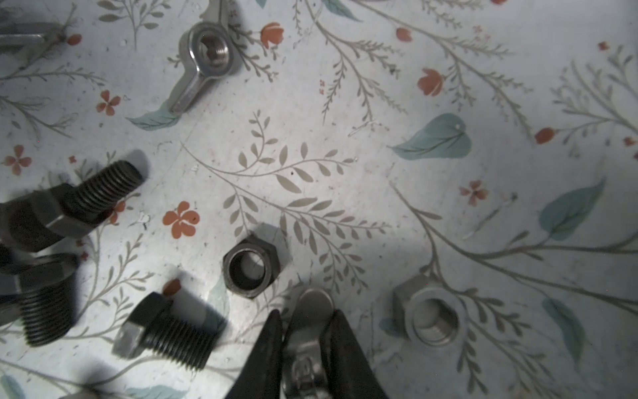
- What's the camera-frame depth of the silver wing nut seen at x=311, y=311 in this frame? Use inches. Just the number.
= 3.5
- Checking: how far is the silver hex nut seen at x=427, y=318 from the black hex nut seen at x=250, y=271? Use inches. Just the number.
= 3.0
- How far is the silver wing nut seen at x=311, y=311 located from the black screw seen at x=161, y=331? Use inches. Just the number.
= 2.3
